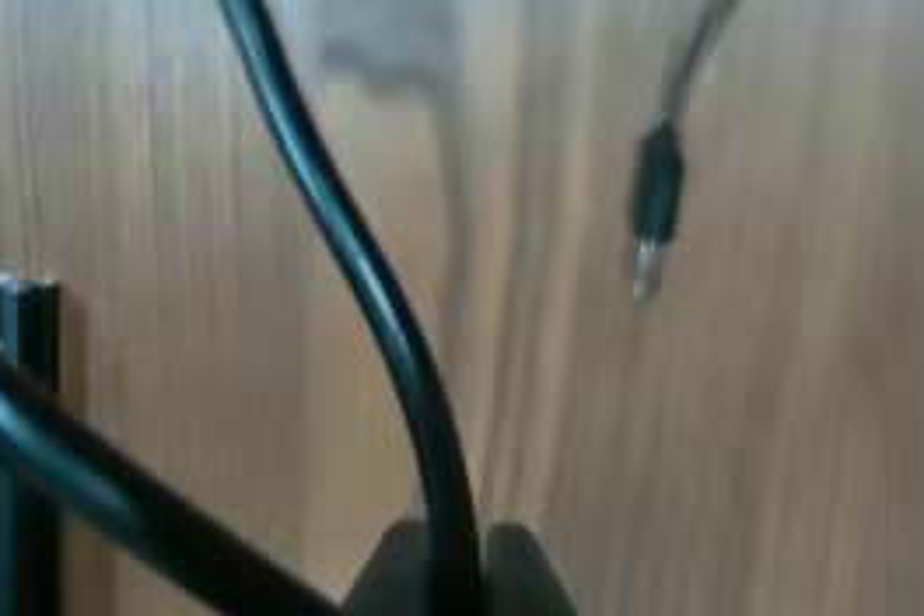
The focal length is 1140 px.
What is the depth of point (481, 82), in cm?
31.4
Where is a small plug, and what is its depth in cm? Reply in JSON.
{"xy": [656, 201], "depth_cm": 30.2}
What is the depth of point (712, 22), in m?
0.297
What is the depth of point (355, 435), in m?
0.327
